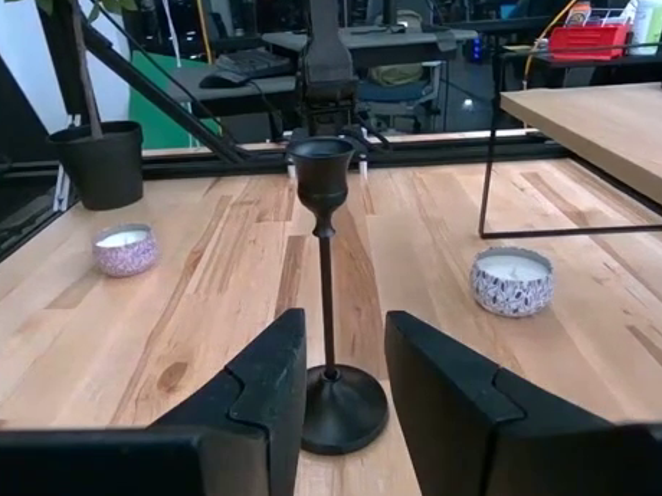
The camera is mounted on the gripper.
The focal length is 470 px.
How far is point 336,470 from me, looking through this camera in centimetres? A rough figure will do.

26

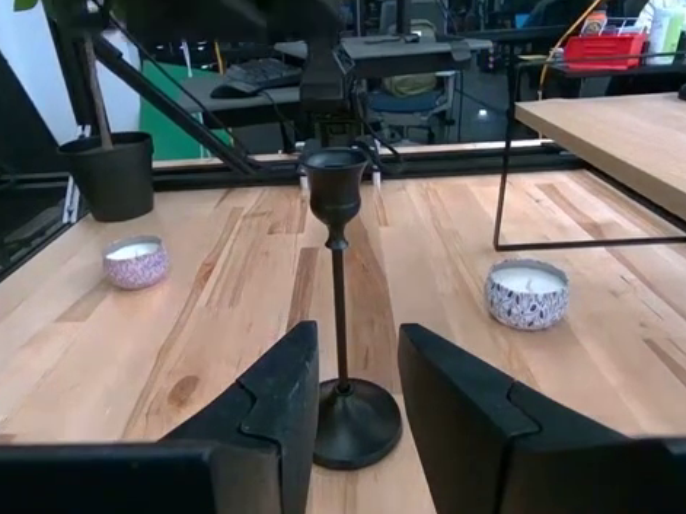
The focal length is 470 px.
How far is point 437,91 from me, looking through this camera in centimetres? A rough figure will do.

311

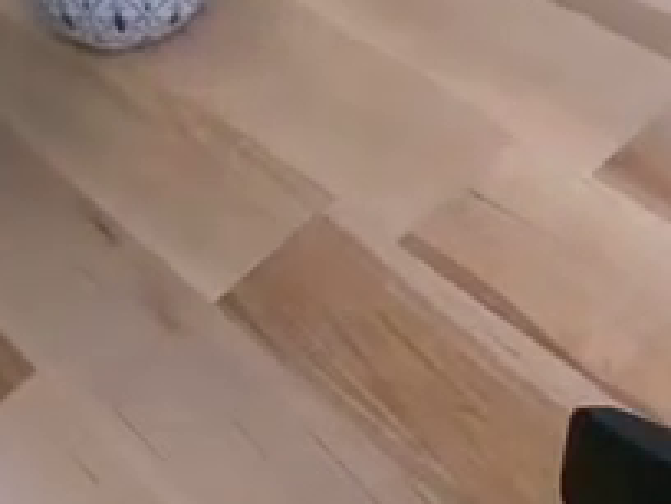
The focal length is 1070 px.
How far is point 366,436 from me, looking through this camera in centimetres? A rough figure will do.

25

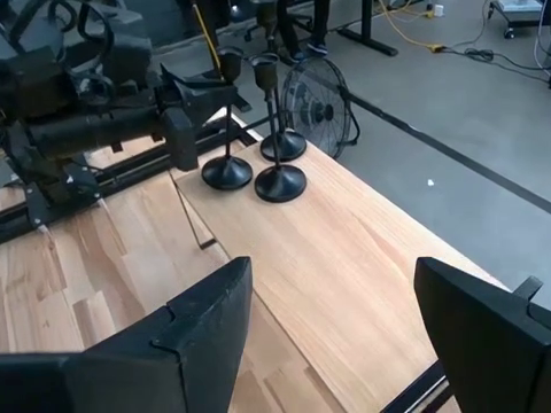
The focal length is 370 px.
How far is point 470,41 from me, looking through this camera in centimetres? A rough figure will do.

295

